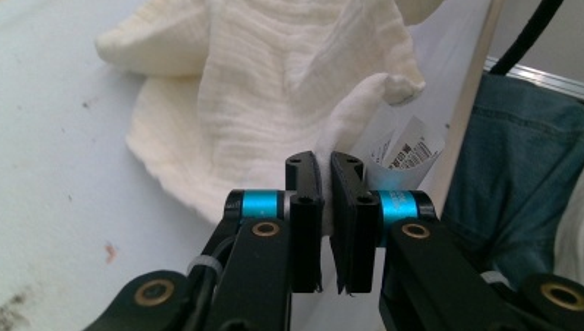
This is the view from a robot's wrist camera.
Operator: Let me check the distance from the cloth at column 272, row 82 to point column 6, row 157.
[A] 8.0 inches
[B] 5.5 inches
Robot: [A] 8.0 inches
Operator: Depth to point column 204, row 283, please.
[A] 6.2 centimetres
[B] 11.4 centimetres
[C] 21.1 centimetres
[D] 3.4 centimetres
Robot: [A] 6.2 centimetres
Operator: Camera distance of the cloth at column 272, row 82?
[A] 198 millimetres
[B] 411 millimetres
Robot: [A] 198 millimetres
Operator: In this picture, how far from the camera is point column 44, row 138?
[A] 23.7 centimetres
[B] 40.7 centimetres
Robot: [A] 23.7 centimetres
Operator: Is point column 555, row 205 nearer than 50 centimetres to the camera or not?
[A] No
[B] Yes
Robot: [B] Yes
